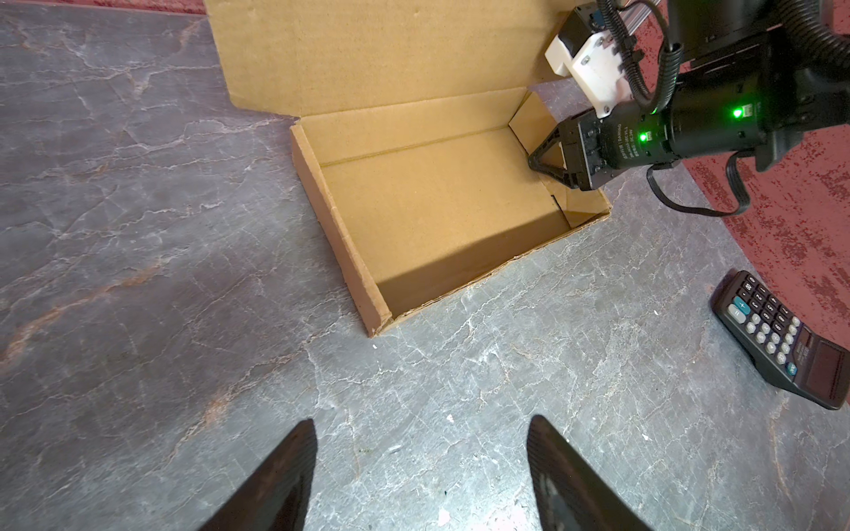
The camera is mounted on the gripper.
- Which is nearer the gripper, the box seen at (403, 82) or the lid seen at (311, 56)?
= lid
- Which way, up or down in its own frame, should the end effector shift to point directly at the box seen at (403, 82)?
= up
